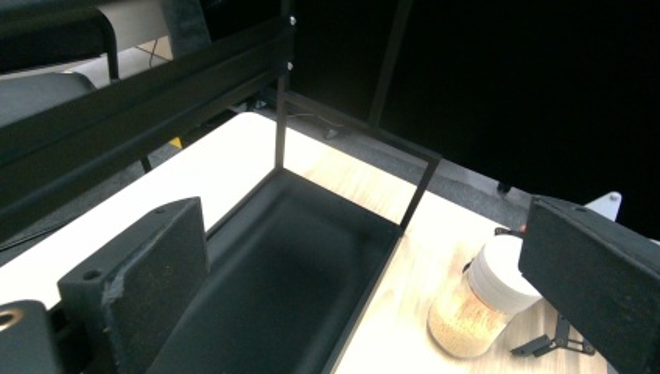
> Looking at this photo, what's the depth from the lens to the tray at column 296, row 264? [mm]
The camera is 374 mm from the tray at column 296, row 264.
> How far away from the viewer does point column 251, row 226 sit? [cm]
Depth: 40.3 cm.
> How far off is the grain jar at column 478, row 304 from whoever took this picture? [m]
It's roughly 0.280 m from the lens.
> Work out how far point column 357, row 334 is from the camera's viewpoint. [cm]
The camera is 33.4 cm from point column 357, row 334.
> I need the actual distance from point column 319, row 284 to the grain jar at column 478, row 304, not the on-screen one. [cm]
It comes to 15.6 cm.
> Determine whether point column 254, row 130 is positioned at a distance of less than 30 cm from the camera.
nope
